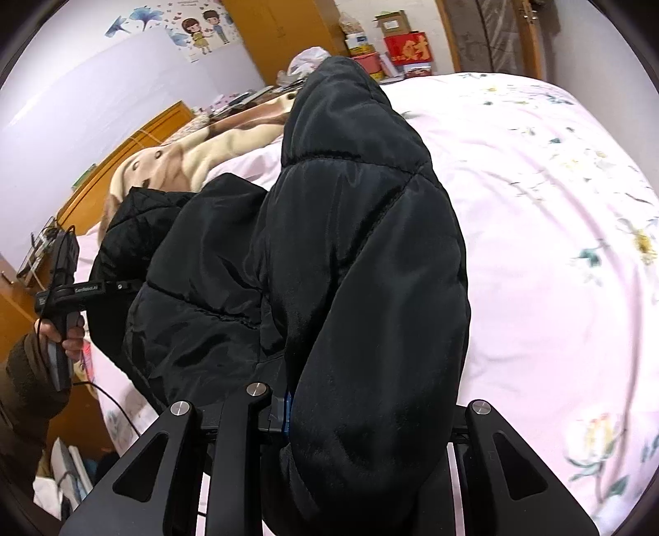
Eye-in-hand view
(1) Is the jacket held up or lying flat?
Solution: Held up, bunched
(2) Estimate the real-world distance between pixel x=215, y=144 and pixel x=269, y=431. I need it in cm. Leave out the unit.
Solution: 90.8
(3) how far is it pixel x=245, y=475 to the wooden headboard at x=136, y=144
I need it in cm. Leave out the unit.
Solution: 169.5
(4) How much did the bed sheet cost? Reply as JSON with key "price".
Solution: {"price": "can't tell from the photo"}
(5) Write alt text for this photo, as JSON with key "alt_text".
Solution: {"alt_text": "A gripper holds up a black padded jacket over a bed with a pale floral sheet, with another handheld gripper at left."}
